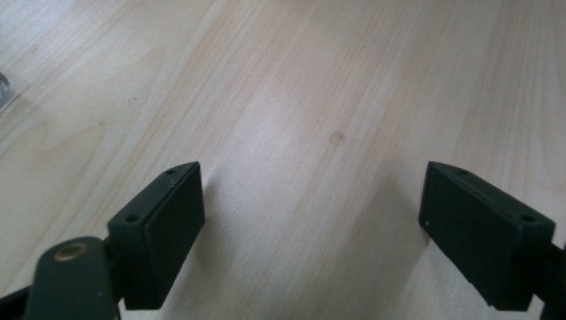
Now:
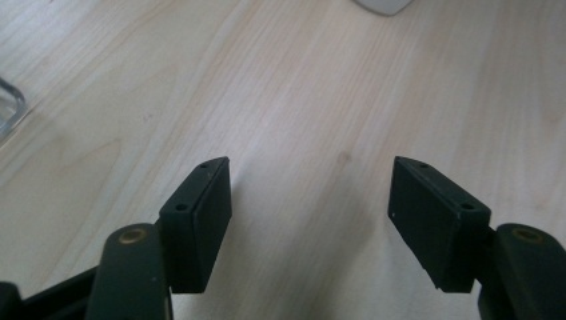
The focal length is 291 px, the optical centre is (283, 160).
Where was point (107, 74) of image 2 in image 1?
[94, 58]
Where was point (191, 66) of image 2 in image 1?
[178, 48]
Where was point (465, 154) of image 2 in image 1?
[472, 131]
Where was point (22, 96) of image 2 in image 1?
[8, 83]
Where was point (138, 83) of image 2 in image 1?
[124, 67]
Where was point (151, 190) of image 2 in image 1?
[133, 173]
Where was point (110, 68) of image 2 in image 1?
[97, 53]
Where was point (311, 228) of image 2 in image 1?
[301, 212]
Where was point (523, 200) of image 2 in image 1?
[541, 181]
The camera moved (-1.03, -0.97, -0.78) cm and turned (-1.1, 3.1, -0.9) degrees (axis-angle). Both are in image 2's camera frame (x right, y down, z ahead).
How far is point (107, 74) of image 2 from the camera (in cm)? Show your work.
In image 1: (94, 58)
Lens distortion: small
Corrected for the turn = (94, 58) rotated by (1.1, -3.1, 0.9) degrees = (71, 44)
Parallax in x = 71 - 107 = -36 px
Pixels from centre = 71 - 283 = -212 px
Depth = (focal length × move right - pixels from centre × move ahead) / parallax = (291 × (-1.03) - (-212) × (-0.78)) / (-36) = (-299.73 - 165.36) / (-36) = -465.09 / (-36) = 12.9 cm
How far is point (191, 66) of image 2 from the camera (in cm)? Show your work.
In image 1: (178, 48)
Lens distortion: small
Corrected for the turn = (178, 48) rotated by (1.1, -3.1, 0.9) degrees = (161, 37)
Parallax in x = 161 - 191 = -30 px
Pixels from centre = 161 - 283 = -122 px
Depth = (focal length × move right - pixels from centre × move ahead) / parallax = (291 × (-1.03) - (-122) × (-0.78)) / (-30) = (-299.73 - 95.16) / (-30) = -394.89 / (-30) = 13.2 cm
